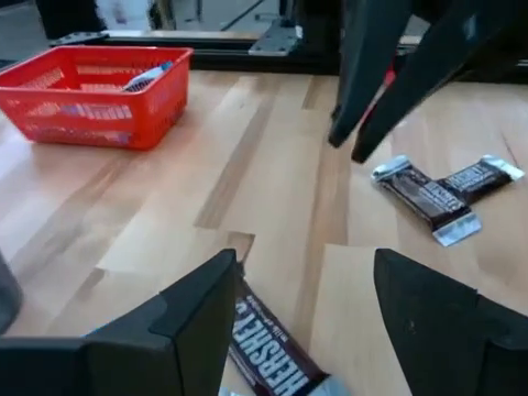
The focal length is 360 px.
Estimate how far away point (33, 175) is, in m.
0.287
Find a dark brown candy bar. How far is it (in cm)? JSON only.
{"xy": [451, 219], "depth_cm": 22.0}
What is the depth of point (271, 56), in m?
0.429
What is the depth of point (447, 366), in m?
0.069
